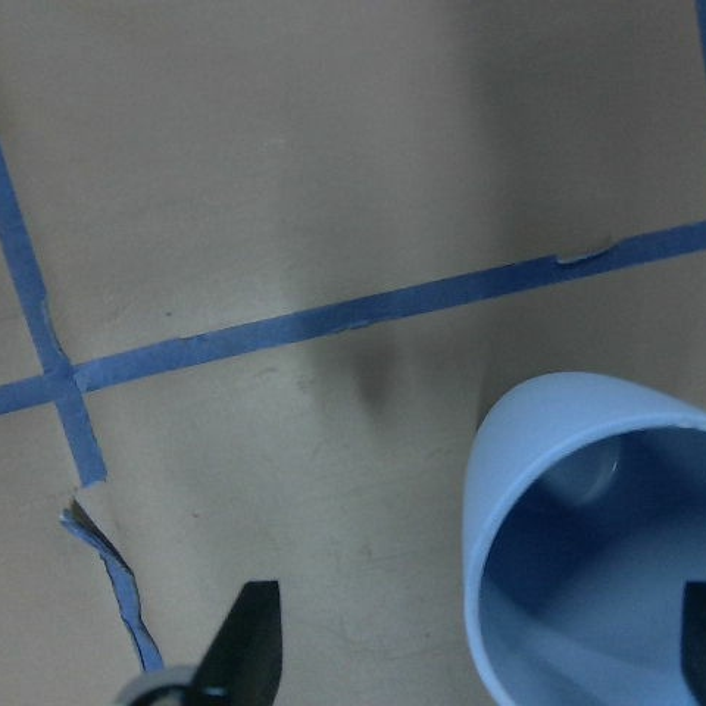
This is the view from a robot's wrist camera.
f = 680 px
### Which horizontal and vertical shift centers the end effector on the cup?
right by 5.2 cm, then up by 0.2 cm

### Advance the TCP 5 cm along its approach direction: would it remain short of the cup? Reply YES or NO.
YES

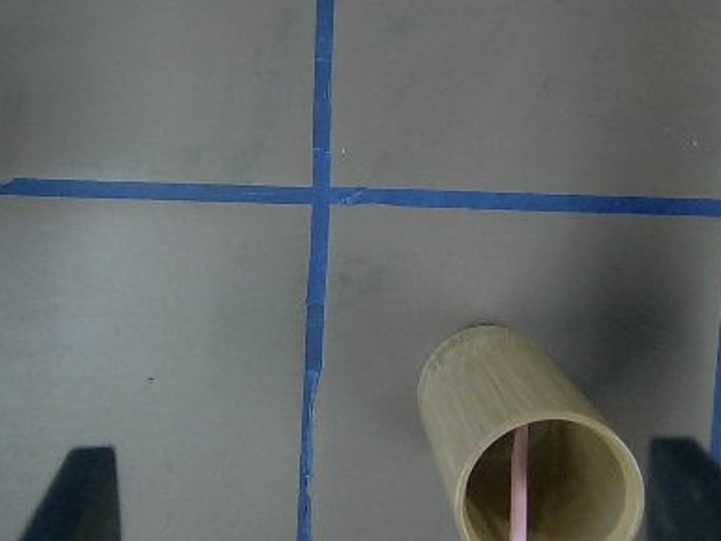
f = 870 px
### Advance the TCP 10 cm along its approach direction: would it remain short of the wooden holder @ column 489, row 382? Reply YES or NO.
YES

